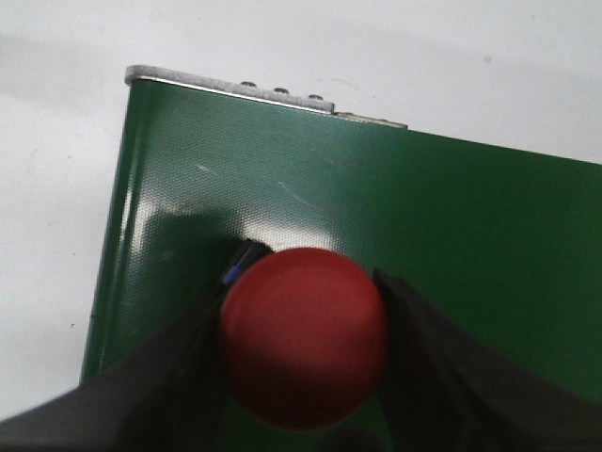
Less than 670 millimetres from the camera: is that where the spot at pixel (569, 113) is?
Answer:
Yes
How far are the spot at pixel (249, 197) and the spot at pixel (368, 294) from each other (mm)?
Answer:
81 millimetres
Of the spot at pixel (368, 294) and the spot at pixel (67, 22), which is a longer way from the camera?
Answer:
The spot at pixel (67, 22)
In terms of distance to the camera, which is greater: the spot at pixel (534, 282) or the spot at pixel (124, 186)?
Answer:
The spot at pixel (534, 282)
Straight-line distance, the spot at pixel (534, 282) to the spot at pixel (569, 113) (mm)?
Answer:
143 millimetres
